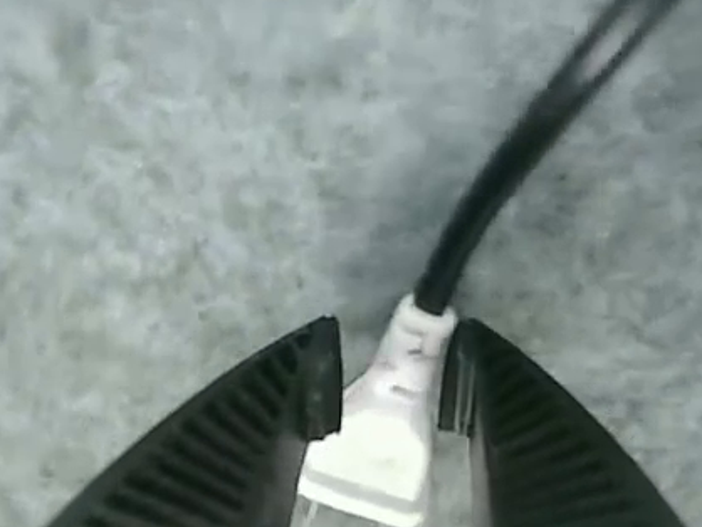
**Question:** Find the depth of the spot at (356, 161).
A. 15.7 cm
B. 10.9 cm
**Answer:** B. 10.9 cm

**Question:** From where this photo was taken, how far away is the spot at (36, 396)?
A. 3.4 cm
B. 14.0 cm
C. 6.9 cm
D. 1.7 cm
**Answer:** B. 14.0 cm

**Question:** The spot at (484, 438) or the spot at (387, 371), farther from camera?
A. the spot at (387, 371)
B. the spot at (484, 438)
**Answer:** A. the spot at (387, 371)

**Question:** What is the true 3D distance from the spot at (36, 396) to the spot at (697, 460)?
A. 11.9 cm
B. 23.1 cm
**Answer:** A. 11.9 cm

**Question:** Is the spot at (618, 89) further away from the camera than the spot at (697, 460)?
A. No
B. Yes
**Answer:** A. No

**Question:** Quick one: depth of the spot at (696, 318)?
A. 11.8 cm
B. 50.3 cm
C. 24.4 cm
D. 5.7 cm
**Answer:** A. 11.8 cm

